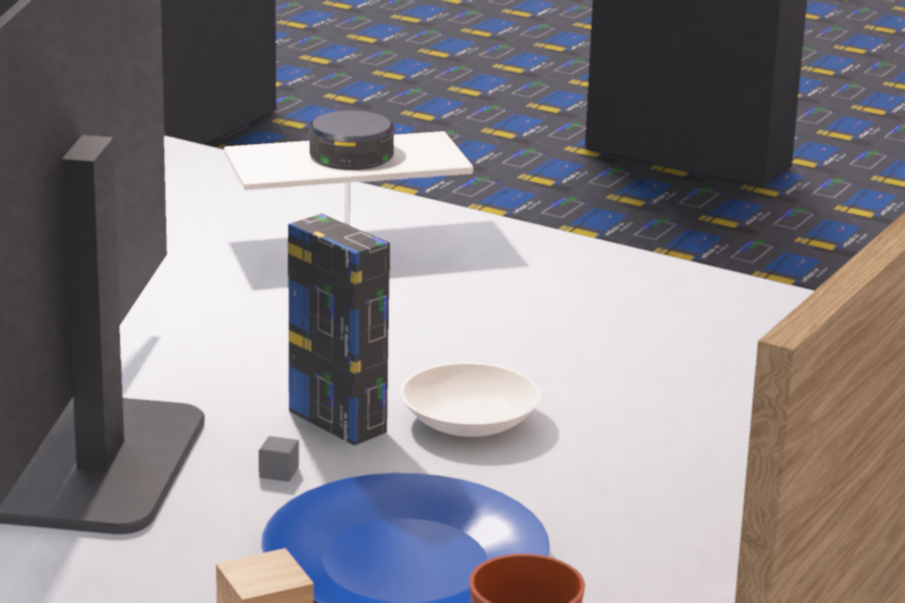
- I want to know how far the spot at 131,97 is from the camera. In m, please.
- roughly 1.94m
- farther from camera: the box seen at 338,327 or the spot at 669,266?
- the spot at 669,266
- Compute the depth of the spot at 425,157 in camera coordinates. In m, please.
- roughly 2.26m
- How far into the scene is the cube seen at 278,458, counting from the camera in m?
- roughly 1.86m
- Estimate how far the plate seen at 401,536 lies from the bowl seen at 469,398 in the physical scene. In m, please.
- roughly 0.25m
- Could you estimate how far the bowl seen at 469,398 is from the camera in m?
- roughly 2.00m
- What's the depth of the plate seen at 401,536 in this frame in m?
- roughly 1.78m
- Camera distance of the spot at 713,513 in m?
- roughly 1.83m
